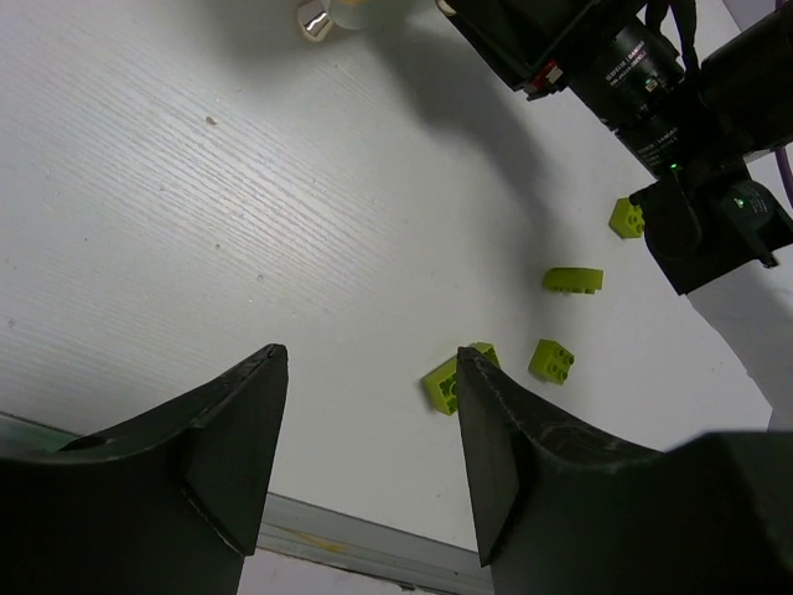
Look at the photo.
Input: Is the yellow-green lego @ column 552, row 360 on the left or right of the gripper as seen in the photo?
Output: right
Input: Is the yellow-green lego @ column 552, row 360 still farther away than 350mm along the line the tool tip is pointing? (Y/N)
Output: N.
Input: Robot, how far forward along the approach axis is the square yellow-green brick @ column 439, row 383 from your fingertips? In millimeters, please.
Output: 115
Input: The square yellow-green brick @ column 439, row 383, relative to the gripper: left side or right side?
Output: right
